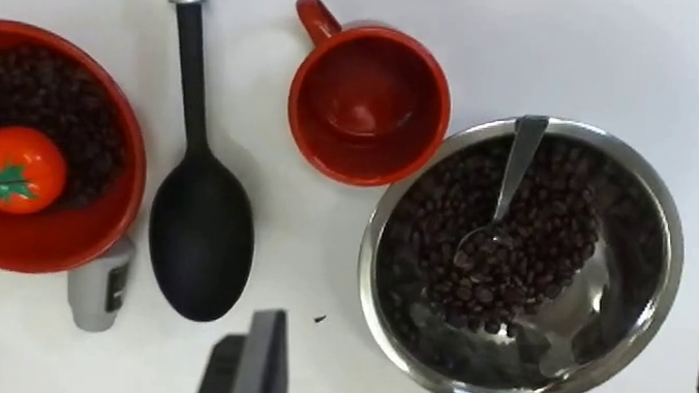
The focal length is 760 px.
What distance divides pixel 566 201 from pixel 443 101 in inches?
5.14

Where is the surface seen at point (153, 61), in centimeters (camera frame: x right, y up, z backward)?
(-13.0, 8.9, -51.1)

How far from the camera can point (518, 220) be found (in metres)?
0.519

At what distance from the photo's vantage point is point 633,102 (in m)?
0.513

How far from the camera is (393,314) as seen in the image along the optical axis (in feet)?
1.699

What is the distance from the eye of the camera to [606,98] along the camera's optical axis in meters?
0.512

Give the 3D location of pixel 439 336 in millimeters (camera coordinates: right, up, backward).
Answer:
(64, -99, -528)

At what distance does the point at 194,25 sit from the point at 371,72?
0.117 m

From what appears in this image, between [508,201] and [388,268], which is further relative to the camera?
[388,268]

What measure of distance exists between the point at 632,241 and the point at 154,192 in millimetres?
330

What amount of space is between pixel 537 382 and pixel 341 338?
150mm

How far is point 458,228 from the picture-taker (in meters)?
0.522

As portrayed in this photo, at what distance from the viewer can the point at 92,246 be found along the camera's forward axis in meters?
0.497

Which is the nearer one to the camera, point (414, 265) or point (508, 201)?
point (508, 201)

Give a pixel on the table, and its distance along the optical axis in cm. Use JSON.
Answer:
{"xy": [307, 244], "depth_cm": 55.3}

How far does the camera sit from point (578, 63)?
50.5cm

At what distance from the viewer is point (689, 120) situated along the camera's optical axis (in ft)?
1.689
